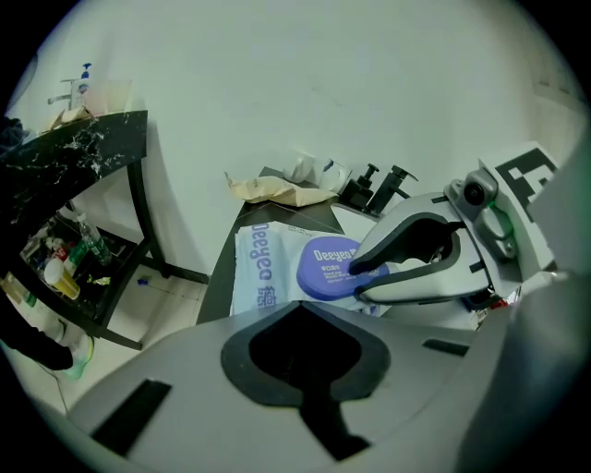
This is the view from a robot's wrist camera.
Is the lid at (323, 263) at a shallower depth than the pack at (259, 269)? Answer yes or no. no
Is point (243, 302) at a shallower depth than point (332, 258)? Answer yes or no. yes
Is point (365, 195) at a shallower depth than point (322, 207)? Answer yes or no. no
